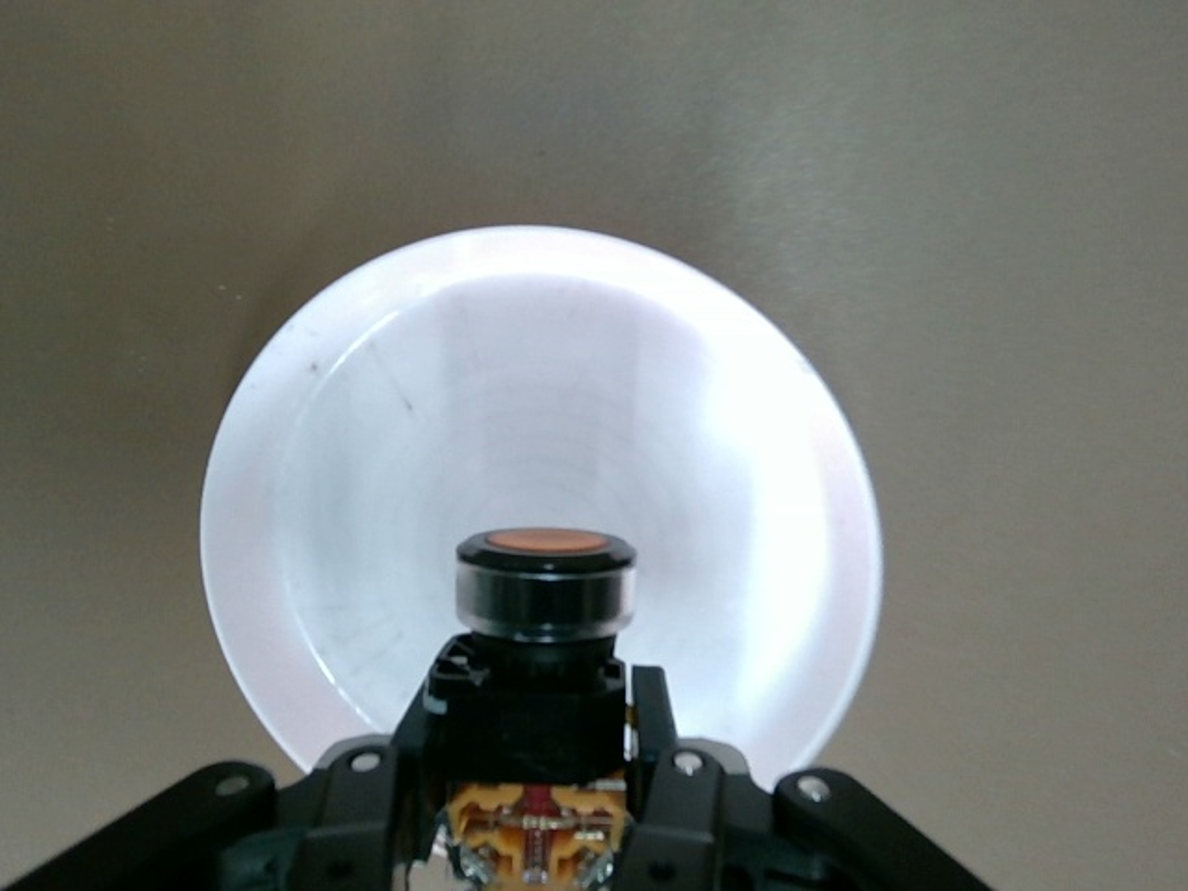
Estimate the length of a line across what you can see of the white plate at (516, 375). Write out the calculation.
True size ≈ 18.1 cm
Edges: (205, 489), (875, 513)
Size in the image = √((875 − 205)² + (513 − 489)²) = 670 px
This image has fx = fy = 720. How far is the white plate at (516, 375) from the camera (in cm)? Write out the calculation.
Depth = focal length × true size ÷ size in the image = 720 × 18.1 ÷ 670 = 19.5 cm
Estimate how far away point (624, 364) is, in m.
0.19
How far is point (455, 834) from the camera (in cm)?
13.0
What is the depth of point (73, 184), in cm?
19.8
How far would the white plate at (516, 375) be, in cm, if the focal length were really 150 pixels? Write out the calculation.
Depth = focal length × true size ÷ size in the image = 150 × 18.1 ÷ 670 = 4.1 cm
